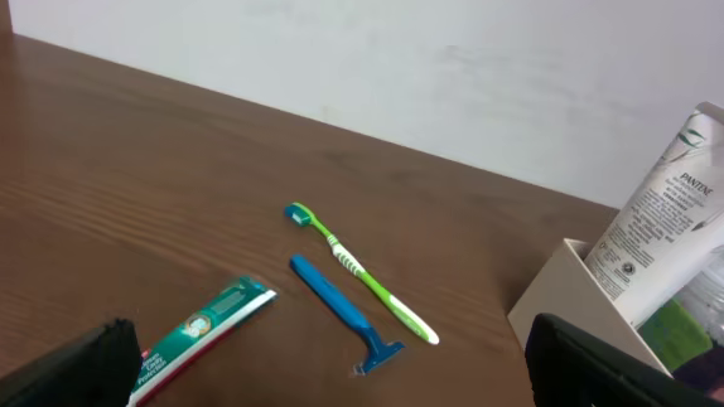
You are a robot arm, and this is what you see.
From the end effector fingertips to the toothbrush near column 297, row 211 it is 30.6cm.
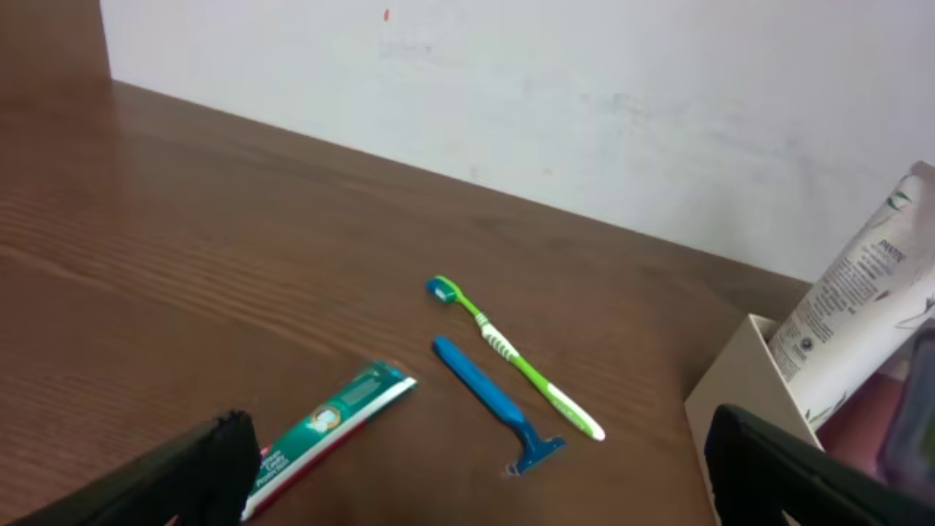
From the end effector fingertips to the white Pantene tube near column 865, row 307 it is 26.3cm.
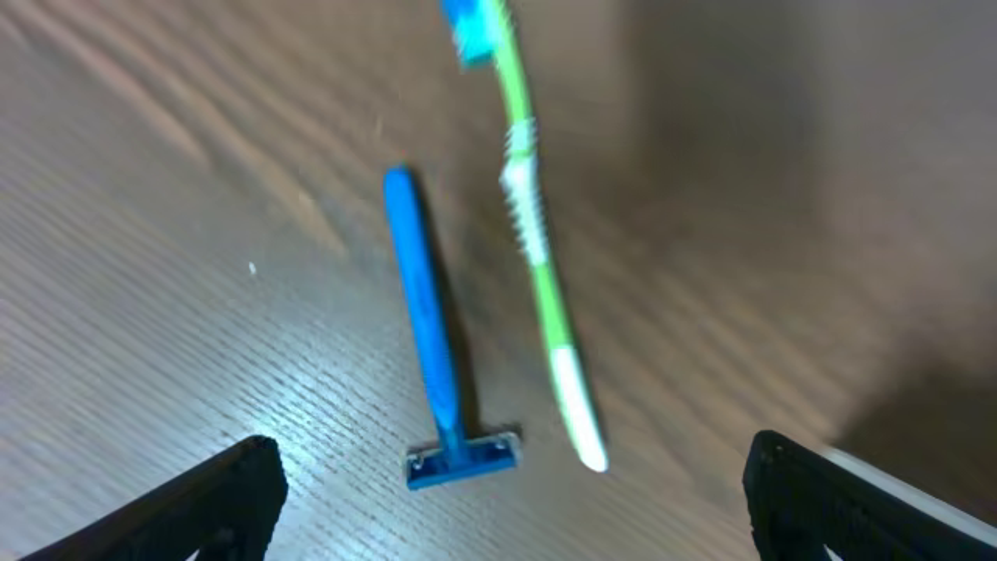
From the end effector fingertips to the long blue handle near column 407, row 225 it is 10.3cm.
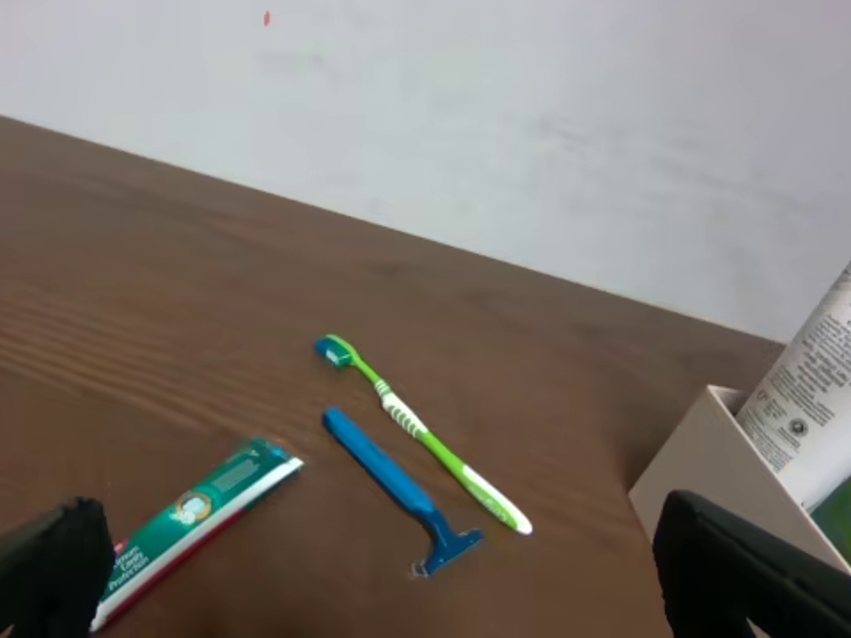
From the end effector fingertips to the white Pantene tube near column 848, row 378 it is 26.2cm.
